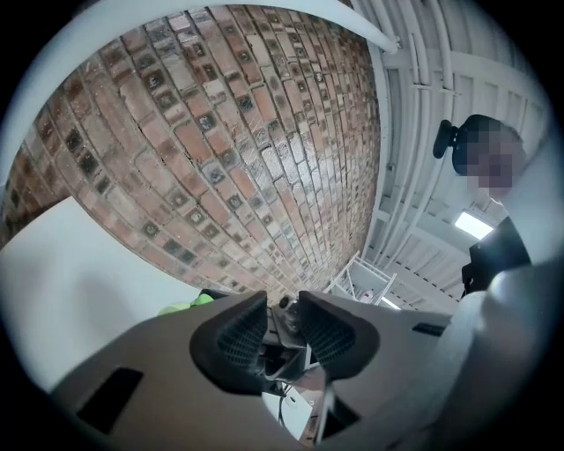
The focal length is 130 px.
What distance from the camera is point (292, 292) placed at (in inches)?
42.21

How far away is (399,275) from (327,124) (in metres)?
3.67

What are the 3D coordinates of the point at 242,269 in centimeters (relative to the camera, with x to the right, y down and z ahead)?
(-17.4, 22.2, 59.2)

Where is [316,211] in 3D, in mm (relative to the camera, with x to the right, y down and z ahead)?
(215, -59, 763)

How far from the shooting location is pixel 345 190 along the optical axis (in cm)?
88.1

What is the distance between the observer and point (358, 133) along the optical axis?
0.70 meters

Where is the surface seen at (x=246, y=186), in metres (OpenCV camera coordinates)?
(-0.115, -0.122, 0.441)

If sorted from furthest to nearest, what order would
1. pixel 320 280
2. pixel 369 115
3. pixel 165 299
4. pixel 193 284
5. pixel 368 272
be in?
pixel 368 272
pixel 320 280
pixel 369 115
pixel 193 284
pixel 165 299

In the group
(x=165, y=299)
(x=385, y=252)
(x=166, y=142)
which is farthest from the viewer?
(x=385, y=252)

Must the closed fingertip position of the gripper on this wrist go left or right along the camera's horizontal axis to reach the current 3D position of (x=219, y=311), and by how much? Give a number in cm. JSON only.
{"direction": "left", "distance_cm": 4.4}

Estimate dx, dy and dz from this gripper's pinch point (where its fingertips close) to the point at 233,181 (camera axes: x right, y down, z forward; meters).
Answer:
(-0.158, -0.182, 0.296)

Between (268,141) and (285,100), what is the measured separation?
170mm

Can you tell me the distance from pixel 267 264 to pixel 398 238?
2.29 metres

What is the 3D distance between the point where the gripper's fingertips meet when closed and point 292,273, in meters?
0.86

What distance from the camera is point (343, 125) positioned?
1.948 ft

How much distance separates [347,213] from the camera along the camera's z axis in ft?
3.48

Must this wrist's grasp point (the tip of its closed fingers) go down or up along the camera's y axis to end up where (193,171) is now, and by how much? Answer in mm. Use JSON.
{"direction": "up", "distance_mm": 194}

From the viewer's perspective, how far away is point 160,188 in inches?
11.09

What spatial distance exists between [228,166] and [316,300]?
0.41 metres

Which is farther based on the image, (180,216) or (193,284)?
(193,284)

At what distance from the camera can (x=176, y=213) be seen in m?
0.34

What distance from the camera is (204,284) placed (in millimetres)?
496

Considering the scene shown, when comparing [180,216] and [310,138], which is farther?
[310,138]

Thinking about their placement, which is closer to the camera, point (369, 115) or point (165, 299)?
point (165, 299)

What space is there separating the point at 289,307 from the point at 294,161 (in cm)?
50.9

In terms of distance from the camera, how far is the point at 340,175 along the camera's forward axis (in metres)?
0.76

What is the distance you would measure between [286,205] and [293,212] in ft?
0.22
